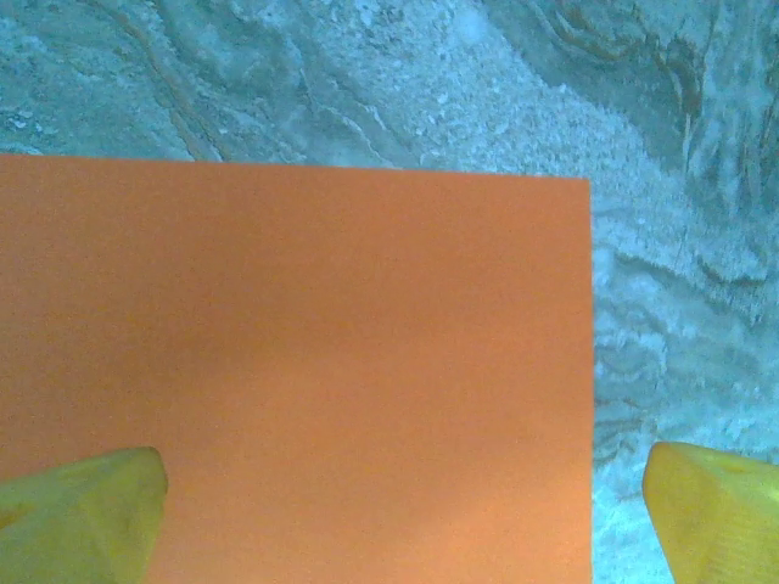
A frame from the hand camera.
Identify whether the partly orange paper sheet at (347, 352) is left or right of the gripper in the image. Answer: Left.
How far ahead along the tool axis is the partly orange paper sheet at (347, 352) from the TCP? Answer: About 5.5 centimeters.
